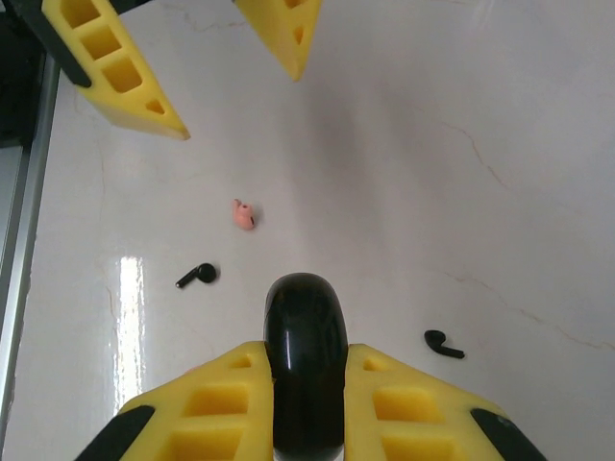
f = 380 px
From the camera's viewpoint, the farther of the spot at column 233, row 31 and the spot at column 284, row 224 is the spot at column 233, row 31.
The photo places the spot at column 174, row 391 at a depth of 6.8 centimetres.
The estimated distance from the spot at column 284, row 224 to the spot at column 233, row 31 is 26.3 centimetres.
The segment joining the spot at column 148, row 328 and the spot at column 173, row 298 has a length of 2.9 centimetres.
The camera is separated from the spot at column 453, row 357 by 28.1 centimetres.
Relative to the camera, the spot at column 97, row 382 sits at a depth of 27.1 centimetres.
